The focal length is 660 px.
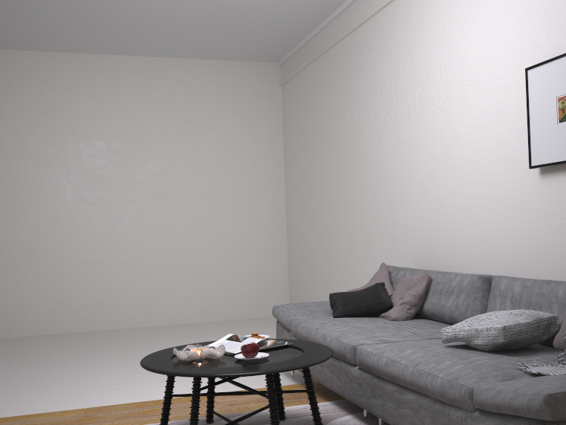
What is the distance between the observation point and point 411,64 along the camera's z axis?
5151 millimetres

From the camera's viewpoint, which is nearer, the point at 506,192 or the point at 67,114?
the point at 506,192

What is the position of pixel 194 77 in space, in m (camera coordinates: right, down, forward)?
(-1.07, -1.65, 8.09)

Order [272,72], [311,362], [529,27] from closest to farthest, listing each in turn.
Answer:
1. [311,362]
2. [529,27]
3. [272,72]

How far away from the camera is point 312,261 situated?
7.46 m

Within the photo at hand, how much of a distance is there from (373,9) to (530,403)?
14.3 feet

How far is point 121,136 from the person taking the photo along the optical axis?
307 inches

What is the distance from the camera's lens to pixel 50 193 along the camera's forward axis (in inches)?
297

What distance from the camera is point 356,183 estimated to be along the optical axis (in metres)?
6.24

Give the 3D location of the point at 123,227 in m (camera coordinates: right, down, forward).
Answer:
(-1.87, 0.18, 7.76)

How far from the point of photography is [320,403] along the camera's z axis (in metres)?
3.88

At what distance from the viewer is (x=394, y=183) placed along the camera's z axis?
5487mm

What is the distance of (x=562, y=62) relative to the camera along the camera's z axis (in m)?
3.46

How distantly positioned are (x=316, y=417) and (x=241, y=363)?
51 cm

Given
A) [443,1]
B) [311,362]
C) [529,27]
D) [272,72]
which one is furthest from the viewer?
[272,72]

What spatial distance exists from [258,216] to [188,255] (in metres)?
1.00

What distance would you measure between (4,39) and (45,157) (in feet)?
4.36

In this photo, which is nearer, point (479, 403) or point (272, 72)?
point (479, 403)

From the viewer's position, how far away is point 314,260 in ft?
24.2

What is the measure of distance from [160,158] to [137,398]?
411 centimetres

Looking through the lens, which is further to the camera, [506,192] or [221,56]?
[221,56]

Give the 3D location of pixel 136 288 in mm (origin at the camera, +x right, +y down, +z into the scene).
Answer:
(-1727, 897, 7776)

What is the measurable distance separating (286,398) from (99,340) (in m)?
3.38
